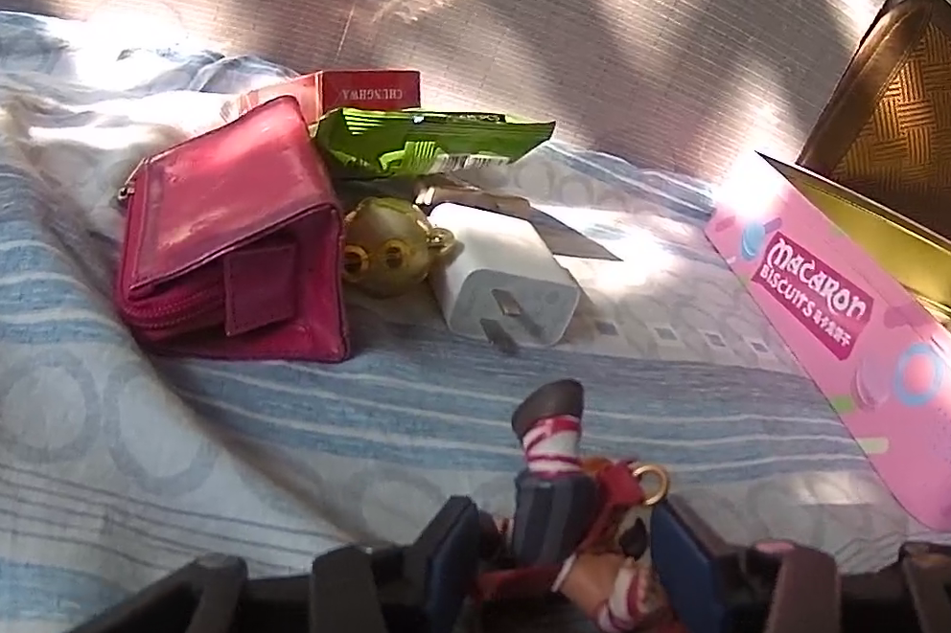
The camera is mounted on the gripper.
For a 100 mm opening, is the white charger narrow enough? True or false?
=> true
What distance is the red wallet from the camera at, in mm?
=> 178 mm
